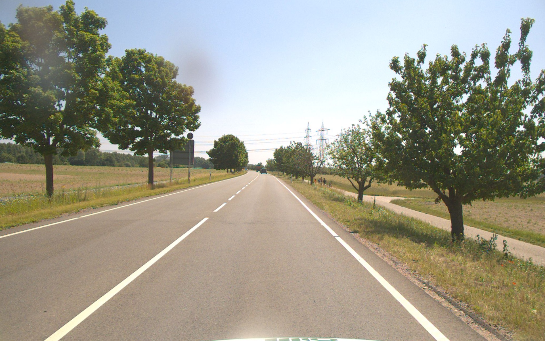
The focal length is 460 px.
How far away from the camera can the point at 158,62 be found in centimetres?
3547

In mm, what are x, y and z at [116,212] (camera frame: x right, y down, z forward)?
(-5419, 1440, 15502)

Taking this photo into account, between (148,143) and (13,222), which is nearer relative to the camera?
(13,222)

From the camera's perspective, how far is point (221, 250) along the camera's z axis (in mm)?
8667

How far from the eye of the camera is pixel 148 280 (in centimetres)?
630

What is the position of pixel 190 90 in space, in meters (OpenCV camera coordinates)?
(-6.95, -5.90, 36.59)

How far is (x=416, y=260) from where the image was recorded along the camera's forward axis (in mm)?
8145

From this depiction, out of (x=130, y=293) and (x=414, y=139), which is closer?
(x=130, y=293)

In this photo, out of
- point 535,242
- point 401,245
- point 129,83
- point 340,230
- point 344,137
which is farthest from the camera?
point 129,83

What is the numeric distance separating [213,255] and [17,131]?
16.9 metres

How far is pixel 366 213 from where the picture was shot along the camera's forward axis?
688 inches

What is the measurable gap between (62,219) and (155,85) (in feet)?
72.7

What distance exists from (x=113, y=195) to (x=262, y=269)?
61.2 ft

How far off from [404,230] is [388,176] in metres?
3.57

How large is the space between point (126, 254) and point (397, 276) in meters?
4.64

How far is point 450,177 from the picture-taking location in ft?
42.0

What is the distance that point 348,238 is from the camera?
10.3 m

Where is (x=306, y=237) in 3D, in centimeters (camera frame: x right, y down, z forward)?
(69, 153, 1055)

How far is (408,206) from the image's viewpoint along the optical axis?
120 ft

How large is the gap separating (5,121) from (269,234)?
14121 millimetres

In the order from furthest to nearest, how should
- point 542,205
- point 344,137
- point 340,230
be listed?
point 542,205 → point 344,137 → point 340,230

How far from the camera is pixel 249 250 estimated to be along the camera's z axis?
340 inches

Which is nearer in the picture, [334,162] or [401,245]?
[401,245]
